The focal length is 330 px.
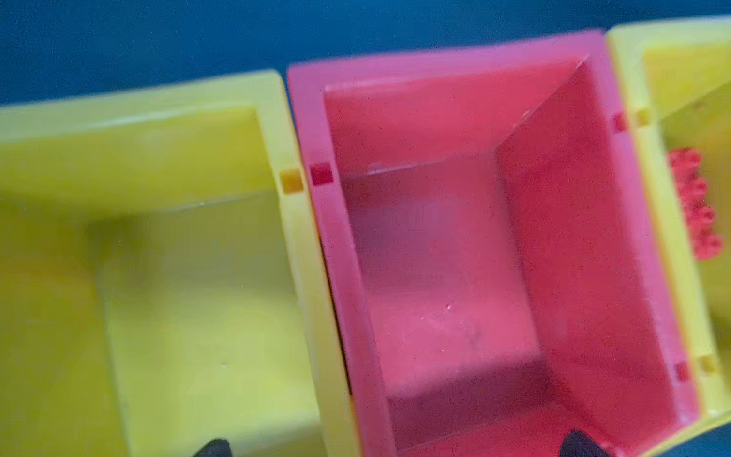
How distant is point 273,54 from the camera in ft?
0.646

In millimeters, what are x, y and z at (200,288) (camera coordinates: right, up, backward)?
(-82, -29, -170)

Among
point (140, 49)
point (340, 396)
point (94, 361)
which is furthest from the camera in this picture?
point (140, 49)

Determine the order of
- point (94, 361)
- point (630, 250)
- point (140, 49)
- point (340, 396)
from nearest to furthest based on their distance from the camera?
1. point (340, 396)
2. point (630, 250)
3. point (94, 361)
4. point (140, 49)

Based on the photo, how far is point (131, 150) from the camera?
0.118 metres

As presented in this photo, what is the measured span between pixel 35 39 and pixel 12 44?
0.010 metres

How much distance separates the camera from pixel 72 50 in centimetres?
18.9

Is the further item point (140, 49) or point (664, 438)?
point (140, 49)

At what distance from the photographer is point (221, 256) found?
17.3cm

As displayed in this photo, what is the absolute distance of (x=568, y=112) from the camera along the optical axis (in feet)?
0.433

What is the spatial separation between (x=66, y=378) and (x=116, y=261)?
52 millimetres

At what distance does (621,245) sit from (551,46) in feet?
0.246

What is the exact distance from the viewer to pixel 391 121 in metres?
0.136

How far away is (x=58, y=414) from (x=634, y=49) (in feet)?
0.842

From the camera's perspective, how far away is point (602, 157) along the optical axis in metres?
0.119

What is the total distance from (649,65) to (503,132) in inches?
2.46

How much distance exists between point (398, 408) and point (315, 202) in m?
0.122

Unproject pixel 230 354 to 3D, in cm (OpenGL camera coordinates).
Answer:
(-6.7, -6.0, -16.7)

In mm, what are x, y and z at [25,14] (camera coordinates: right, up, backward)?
(-172, 102, -190)

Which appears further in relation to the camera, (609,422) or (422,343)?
(422,343)

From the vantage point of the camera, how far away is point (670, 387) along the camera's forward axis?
10.1 centimetres

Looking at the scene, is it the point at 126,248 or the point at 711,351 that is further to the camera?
the point at 126,248

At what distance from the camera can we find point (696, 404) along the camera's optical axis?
98 millimetres
